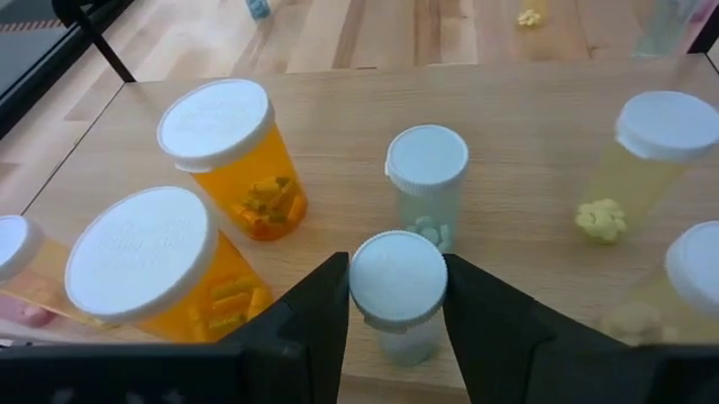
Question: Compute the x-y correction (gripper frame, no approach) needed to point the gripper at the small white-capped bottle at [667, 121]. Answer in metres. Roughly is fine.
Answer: Right 0.08 metres and up 0.04 metres

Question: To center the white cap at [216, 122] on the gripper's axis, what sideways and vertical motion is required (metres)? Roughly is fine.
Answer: Left 0.07 metres and up 0.04 metres

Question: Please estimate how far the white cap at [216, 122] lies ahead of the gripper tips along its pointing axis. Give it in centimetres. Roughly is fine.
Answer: 4 centimetres

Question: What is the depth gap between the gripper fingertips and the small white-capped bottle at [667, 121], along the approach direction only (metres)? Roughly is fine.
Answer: 0.02 metres

